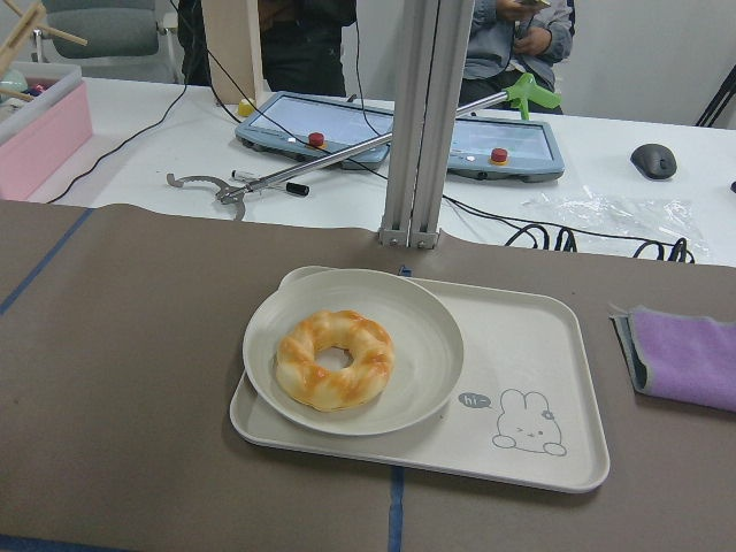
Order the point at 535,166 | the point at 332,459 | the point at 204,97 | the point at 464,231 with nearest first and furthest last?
the point at 332,459, the point at 464,231, the point at 535,166, the point at 204,97

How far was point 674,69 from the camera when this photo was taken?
2333 mm

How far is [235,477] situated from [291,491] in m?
0.045

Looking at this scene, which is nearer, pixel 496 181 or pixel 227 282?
pixel 227 282

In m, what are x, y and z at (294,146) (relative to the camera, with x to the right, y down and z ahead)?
(-0.136, -0.245, 0.990)

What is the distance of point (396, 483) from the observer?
40.8 cm

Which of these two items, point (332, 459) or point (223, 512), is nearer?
point (223, 512)

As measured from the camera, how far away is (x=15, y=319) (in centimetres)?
51.8

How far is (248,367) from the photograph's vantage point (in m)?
0.450

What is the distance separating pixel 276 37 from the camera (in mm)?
1390

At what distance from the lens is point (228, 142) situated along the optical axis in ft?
3.453

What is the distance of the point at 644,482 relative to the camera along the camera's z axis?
42.1cm

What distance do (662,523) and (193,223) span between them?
56.4 centimetres

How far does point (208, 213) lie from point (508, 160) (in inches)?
21.39

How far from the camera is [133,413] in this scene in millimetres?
444

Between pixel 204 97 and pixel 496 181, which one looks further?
pixel 204 97

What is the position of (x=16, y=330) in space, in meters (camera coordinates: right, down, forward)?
(-0.334, 0.049, 0.506)

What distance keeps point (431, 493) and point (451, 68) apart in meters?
0.376

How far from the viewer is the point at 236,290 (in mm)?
568

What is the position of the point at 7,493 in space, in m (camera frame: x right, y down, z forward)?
(-0.262, 0.156, 0.385)

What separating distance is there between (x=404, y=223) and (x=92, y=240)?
361 mm

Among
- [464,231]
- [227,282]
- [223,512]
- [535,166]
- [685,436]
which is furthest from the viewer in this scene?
[535,166]

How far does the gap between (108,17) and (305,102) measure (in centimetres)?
152.5
